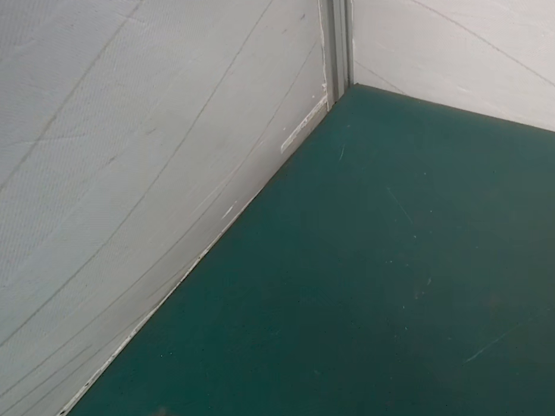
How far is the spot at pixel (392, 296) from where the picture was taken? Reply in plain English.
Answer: The spot at pixel (392, 296) has a depth from the camera of 32.6 centimeters.
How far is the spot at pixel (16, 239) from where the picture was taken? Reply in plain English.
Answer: The spot at pixel (16, 239) has a depth from the camera of 30.7 centimeters.
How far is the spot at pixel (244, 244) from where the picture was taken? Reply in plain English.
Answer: The spot at pixel (244, 244) has a depth from the camera of 39.7 centimeters.
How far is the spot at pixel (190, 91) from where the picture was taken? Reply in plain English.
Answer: The spot at pixel (190, 91) has a depth from the camera of 38.6 centimeters.
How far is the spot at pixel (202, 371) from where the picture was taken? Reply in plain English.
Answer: The spot at pixel (202, 371) has a depth from the camera of 31.9 centimeters.
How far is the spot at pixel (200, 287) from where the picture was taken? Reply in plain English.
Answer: The spot at pixel (200, 287) has a depth from the camera of 37.1 centimeters.
